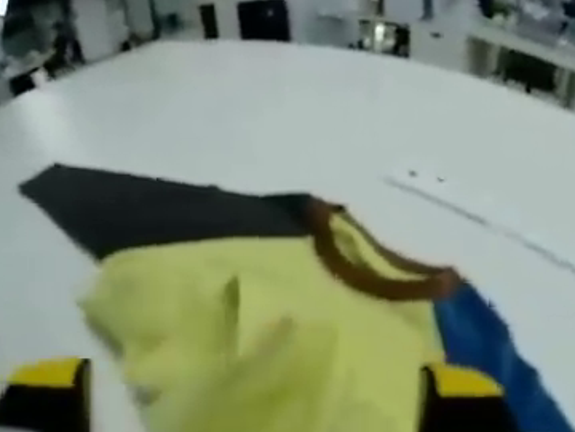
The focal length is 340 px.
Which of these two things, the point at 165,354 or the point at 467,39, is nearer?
the point at 165,354

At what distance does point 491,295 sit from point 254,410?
7.97 inches

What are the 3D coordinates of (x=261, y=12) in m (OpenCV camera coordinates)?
(-0.162, -1.549, 2.209)

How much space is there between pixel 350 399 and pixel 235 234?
0.177 m

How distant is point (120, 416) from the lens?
16.8 centimetres

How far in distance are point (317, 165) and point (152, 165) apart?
8.68 inches

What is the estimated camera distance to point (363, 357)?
20.0 cm

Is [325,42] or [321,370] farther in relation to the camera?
[325,42]

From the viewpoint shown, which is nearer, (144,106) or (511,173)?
(511,173)

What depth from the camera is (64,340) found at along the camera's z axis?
212 mm

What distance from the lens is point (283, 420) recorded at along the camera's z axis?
160 millimetres

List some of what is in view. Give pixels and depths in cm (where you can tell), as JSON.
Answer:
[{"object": "crumpled yellow garment", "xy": [265, 372]}, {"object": "tabletop", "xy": [363, 140], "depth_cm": 44.8}]

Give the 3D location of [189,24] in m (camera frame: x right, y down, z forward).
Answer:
(-1.581, -3.245, 4.827)

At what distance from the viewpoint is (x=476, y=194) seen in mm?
339

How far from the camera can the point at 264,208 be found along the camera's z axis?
1.075ft

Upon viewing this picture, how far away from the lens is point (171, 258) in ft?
0.913

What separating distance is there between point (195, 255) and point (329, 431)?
0.182 metres

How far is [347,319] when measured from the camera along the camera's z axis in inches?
8.85
